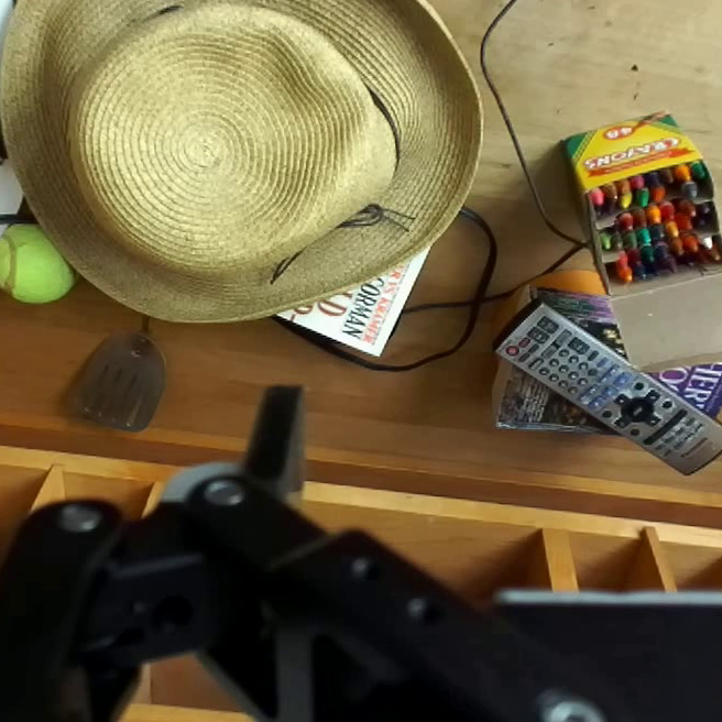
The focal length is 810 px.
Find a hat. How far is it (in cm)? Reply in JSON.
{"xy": [240, 104], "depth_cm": 47.7}
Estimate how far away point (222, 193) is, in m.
0.47
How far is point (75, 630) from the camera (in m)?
0.09
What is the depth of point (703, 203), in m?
0.49
